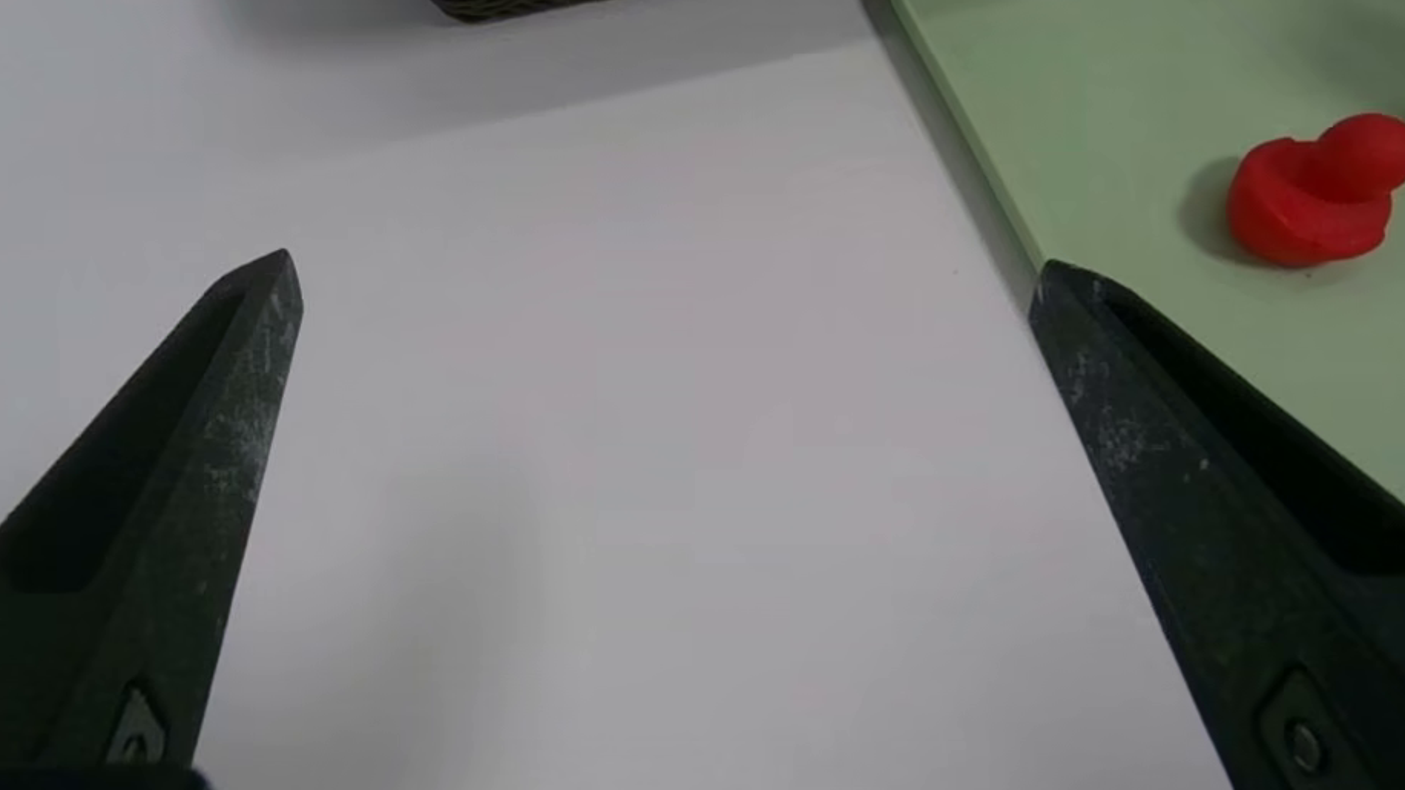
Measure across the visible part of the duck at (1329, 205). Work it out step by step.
Physical size ≈ 3.9 cm
Edge pixels: (1310, 140), (1346, 260)
Size in pixels = √((1346 − 1310)² + (260 − 140)²) = 125 px
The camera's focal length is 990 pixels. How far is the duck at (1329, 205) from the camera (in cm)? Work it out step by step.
Depth = focal length × physical size / size in pixels = 990 × 3.9 / 125 = 30.9 cm
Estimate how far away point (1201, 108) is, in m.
0.35
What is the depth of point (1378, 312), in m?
0.31
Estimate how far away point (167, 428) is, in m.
0.09
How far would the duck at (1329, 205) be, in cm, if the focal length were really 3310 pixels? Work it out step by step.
Depth = focal length × physical size / size in pixels = 3310 × 3.9 / 125 = 103.3 cm
